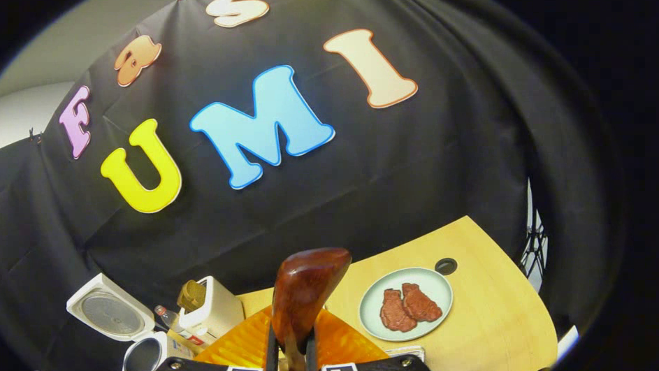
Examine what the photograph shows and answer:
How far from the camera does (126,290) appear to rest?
1.951 feet

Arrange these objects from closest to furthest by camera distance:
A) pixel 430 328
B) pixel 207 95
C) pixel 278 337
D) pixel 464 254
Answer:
pixel 278 337 < pixel 430 328 < pixel 464 254 < pixel 207 95

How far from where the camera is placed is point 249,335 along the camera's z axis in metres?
0.081

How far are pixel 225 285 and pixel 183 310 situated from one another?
0.298 m

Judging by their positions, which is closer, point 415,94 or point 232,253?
point 415,94

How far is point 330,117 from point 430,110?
29.9 cm

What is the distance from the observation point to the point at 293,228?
67.4 centimetres

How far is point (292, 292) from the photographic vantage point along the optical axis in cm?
7.4

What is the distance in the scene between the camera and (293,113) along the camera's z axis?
587 millimetres

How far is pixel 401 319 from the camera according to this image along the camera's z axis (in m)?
0.350

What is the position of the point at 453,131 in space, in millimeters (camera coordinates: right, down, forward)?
(381, -196, 589)

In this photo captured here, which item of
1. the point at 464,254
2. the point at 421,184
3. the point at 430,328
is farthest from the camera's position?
the point at 421,184

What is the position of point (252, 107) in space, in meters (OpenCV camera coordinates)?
(-0.203, -0.255, 0.567)

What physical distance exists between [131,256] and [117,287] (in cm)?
42.0

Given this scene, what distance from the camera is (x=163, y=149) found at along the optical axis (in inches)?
21.19

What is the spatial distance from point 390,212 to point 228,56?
2.368 ft

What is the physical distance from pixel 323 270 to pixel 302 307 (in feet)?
0.068

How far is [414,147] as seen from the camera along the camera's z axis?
61.4cm

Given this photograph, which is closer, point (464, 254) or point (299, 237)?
point (464, 254)

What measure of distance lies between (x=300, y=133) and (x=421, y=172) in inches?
14.67

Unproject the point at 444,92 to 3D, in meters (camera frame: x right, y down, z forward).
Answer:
(0.358, -0.324, 0.556)

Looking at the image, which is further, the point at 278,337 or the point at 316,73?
the point at 316,73

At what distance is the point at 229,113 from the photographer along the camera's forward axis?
1.839 ft
